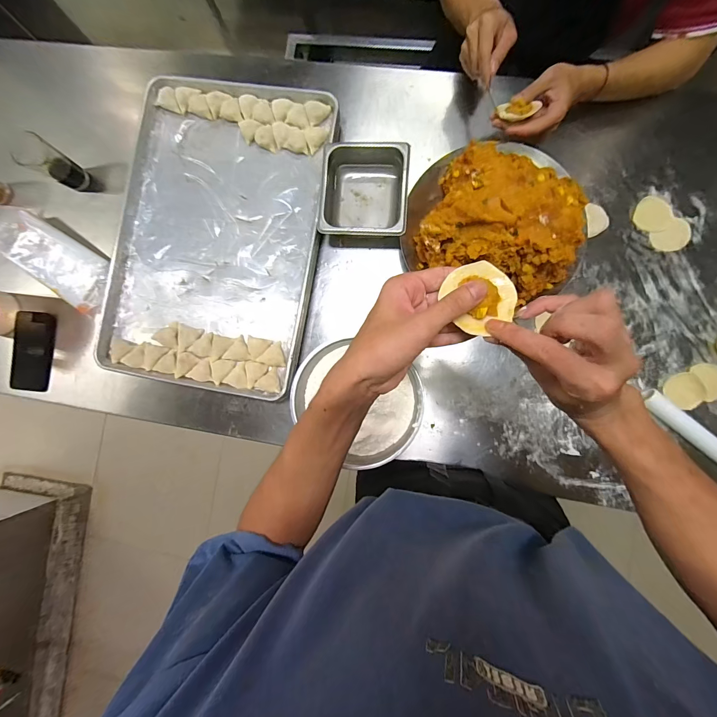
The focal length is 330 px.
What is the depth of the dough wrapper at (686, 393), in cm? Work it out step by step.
Opposite edges: (670, 376), (699, 405)
Real span ≈ 7.4 cm
Span in pixels = sqrt((699 - 670)^2 + (405 - 376)^2) = 41 px
Depth = focal length * real span / span in pixels = 330 * 7.4 / 41 = 59.6 cm
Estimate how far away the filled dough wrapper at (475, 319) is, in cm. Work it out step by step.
Opposite edges: (448, 274), (489, 335)
Real span ≈ 6.5 cm
Span in pixels = sqrt((489 - 448)^2 + (335 - 274)^2) = 73 px
Depth = focal length * real span / span in pixels = 330 * 6.5 / 73 = 29.4 cm
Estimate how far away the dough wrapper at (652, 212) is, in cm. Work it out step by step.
Opposite edges: (632, 214), (673, 214)
Real span ≈ 7.7 cm
Span in pixels = 673 - 632 = 41 px
Depth = focal length * real span / span in pixels = 330 * 7.7 / 41 = 62.0 cm
